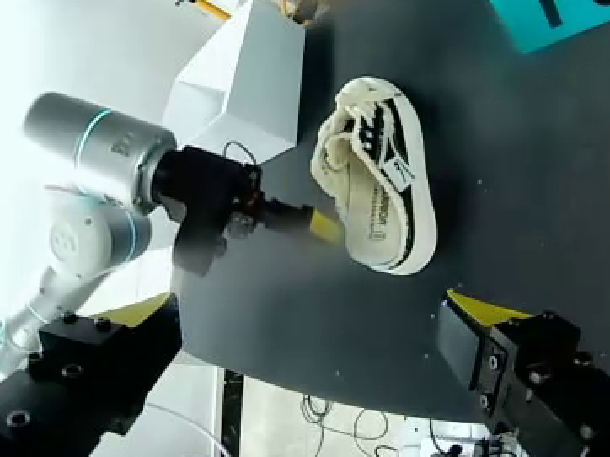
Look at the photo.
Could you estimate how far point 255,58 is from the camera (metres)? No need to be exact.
0.55 m
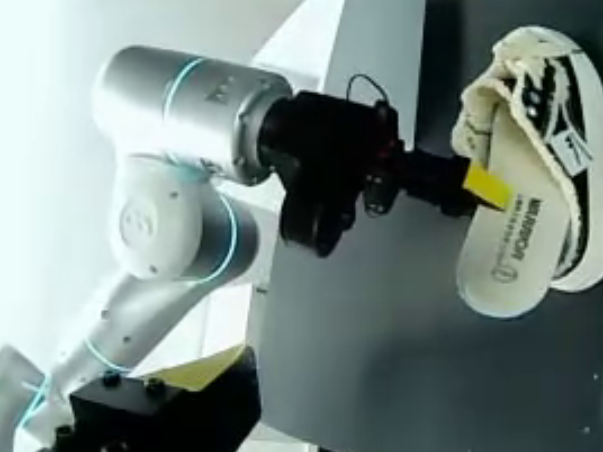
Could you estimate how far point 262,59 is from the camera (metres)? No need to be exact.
0.91 m
